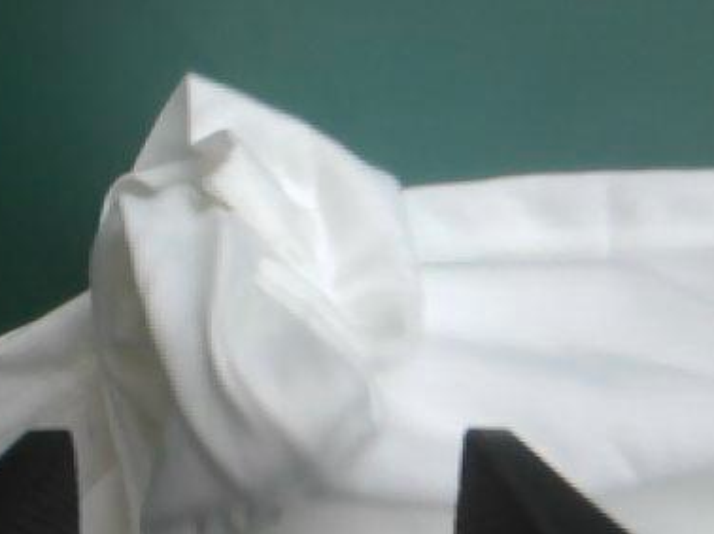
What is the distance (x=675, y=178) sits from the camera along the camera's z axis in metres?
0.272

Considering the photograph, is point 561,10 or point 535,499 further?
point 561,10

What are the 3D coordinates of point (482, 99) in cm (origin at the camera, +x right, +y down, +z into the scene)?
(3.5, -4.7, 26.4)

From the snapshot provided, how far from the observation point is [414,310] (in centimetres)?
24.3

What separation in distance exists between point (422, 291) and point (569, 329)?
0.143 ft

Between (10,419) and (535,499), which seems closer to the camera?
(535,499)

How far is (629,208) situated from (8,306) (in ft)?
0.559

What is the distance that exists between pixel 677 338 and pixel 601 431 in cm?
3.6

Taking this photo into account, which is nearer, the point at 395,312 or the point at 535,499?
the point at 535,499

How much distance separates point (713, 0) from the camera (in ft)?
0.918

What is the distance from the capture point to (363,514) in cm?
24.2

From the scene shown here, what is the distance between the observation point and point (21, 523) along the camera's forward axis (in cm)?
9.3

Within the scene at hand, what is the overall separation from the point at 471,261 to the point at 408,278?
22 millimetres

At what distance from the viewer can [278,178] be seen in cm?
24.2

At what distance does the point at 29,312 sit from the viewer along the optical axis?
0.235 m

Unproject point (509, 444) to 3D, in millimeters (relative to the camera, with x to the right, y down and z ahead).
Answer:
(18, 21, 114)

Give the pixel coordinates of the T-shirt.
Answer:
[257,299]

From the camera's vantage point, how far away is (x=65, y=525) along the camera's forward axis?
0.358 feet
